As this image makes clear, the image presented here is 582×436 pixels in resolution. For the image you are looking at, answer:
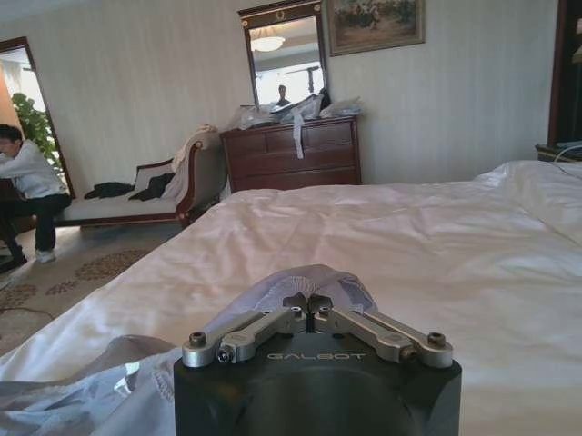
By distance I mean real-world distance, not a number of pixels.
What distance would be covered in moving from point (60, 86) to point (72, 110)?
0.264 m

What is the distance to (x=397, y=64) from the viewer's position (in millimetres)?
3114

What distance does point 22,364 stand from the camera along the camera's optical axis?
58.2 cm

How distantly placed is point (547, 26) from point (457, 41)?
0.661m

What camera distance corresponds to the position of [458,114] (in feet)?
10.298

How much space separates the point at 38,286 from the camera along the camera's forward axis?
2608 mm

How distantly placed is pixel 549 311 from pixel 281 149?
2.672 metres

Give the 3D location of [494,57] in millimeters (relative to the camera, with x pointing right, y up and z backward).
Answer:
(1741, 1369, -2952)

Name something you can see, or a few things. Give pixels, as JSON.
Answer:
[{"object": "grey-blue cloth", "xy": [314, 284]}]

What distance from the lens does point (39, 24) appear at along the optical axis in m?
3.654

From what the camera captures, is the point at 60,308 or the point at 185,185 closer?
the point at 60,308

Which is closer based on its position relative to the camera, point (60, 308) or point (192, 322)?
point (192, 322)

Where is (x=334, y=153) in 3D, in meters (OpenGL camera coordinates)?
(0.396, 0.557, -2.971)

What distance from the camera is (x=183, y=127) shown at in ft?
12.092

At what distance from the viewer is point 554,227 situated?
2.674 ft

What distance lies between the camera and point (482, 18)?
2.887 meters

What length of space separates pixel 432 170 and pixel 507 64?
1.042 metres

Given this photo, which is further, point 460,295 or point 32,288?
point 32,288
